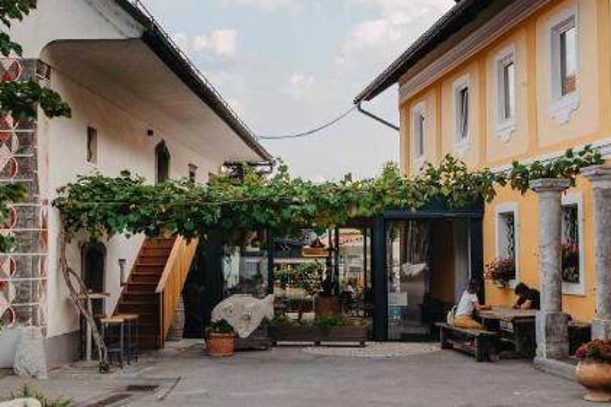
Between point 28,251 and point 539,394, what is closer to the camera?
point 539,394

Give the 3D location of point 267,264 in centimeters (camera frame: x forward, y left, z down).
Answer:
(1709, 77, 122)

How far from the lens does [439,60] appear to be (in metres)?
20.8

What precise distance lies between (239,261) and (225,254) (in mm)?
1033

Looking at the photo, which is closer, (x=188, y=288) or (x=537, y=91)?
(x=537, y=91)

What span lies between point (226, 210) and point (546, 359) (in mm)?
5398

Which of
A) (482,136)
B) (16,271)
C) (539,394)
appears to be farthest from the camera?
(482,136)

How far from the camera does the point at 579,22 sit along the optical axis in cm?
1389

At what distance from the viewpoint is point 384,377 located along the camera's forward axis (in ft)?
38.5

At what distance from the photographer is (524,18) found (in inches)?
630

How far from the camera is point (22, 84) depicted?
15.7 feet

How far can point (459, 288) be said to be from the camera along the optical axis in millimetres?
19058

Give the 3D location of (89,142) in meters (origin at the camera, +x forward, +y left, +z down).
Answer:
(14.92, 3.82, -1.08)

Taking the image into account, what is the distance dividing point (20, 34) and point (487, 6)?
29.7ft

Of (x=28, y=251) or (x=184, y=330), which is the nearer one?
(x=28, y=251)

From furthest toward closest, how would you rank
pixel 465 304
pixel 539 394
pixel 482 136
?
1. pixel 482 136
2. pixel 465 304
3. pixel 539 394

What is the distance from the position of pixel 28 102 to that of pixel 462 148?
15340mm

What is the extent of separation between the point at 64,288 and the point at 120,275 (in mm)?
3795

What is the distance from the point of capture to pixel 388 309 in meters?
16.8

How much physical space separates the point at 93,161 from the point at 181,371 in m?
4.46

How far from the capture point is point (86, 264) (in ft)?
49.2

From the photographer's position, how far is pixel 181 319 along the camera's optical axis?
17.9 m

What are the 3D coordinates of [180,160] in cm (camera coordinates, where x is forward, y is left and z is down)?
(2340, 347, -121)
